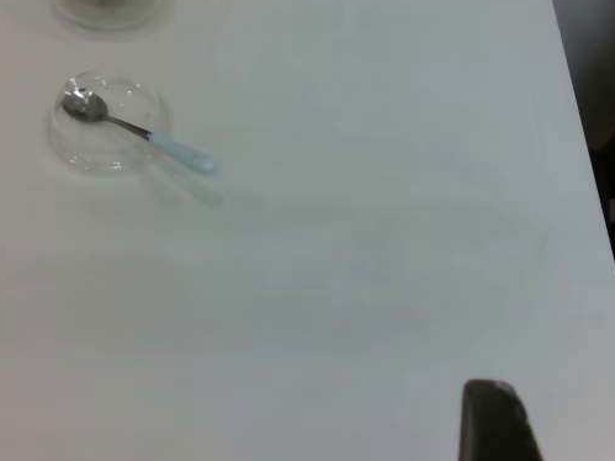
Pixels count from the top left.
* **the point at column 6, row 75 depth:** 0.572 m
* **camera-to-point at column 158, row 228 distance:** 0.520 m
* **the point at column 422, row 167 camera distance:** 0.565 m
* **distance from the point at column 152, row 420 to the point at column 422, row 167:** 0.266 m
